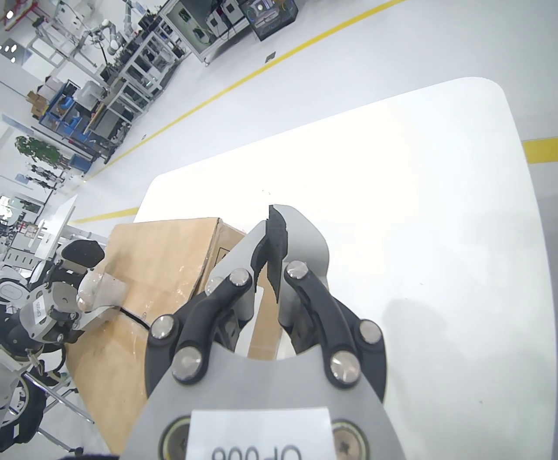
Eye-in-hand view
When you look at this picture and think about how far things are from the camera, which would you say is nearer, pixel (x=118, y=208) or pixel (x=165, y=240)?

pixel (x=165, y=240)

Depth of pixel (x=210, y=288) from the viewer (centimetres)? Number only.

8

Work out how far pixel (x=65, y=186) is from the camera's viewpoint. Give it in centimetres. Number only.

492

